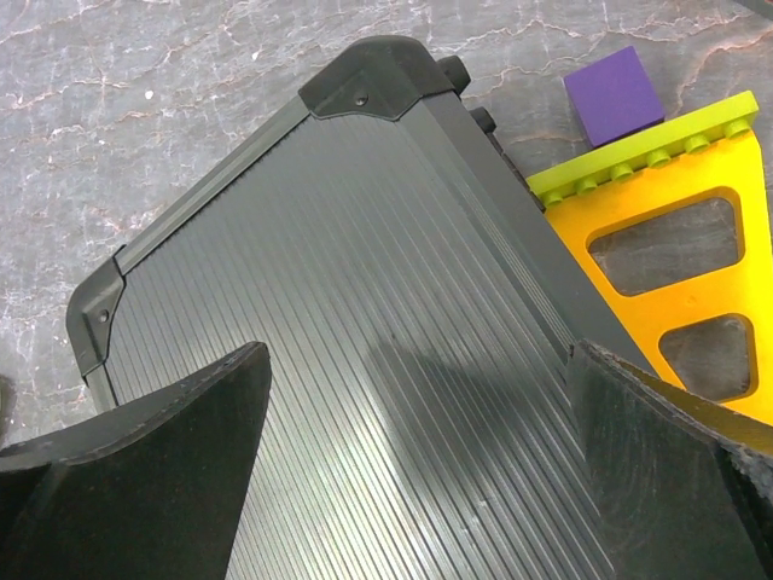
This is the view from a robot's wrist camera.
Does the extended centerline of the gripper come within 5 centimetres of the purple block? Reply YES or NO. NO.
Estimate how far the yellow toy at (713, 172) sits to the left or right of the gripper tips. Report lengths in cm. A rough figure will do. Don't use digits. Right by thirteen centimetres.
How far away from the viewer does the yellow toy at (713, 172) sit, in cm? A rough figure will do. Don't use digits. Twenty-two centimetres.
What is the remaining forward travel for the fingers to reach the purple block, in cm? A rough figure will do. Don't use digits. Thirteen centimetres.
